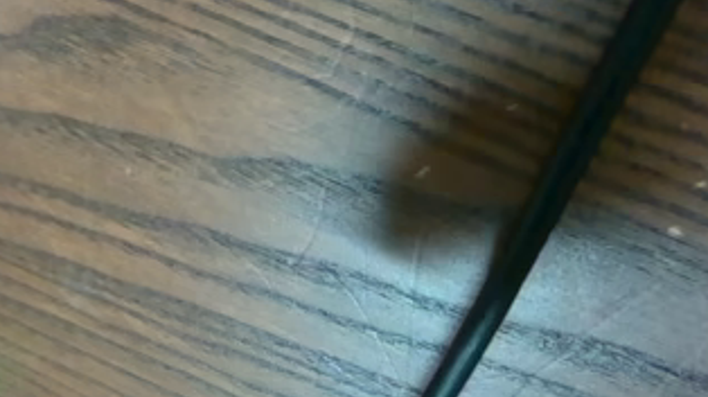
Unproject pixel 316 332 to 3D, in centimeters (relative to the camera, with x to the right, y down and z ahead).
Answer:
(-0.7, 2.3, 12.9)

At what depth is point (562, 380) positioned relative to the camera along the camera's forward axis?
0.379 ft

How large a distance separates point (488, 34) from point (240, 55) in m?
0.036

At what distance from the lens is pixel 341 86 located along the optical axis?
10.5 centimetres

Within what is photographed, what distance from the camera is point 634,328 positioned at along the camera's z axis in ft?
0.351

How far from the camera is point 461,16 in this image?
3.73 inches

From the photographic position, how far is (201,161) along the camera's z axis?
120mm

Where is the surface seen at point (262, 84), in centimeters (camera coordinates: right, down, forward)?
(-1.4, -1.7, 10.9)

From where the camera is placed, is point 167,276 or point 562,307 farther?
point 167,276

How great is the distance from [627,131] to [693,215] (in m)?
0.014

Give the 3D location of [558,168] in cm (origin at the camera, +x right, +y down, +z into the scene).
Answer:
(2.6, -0.4, 9.9)

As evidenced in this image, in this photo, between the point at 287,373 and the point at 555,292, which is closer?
the point at 555,292

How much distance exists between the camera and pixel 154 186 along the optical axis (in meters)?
0.126

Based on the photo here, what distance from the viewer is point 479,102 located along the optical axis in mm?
99

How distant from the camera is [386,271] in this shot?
117 mm

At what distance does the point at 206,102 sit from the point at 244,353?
5.1cm

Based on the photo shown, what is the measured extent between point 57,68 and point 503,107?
0.075 meters

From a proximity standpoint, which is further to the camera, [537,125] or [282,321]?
[282,321]

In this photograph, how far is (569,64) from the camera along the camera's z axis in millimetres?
93

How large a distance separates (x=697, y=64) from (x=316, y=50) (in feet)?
0.154

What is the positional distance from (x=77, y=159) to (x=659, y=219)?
0.095 meters
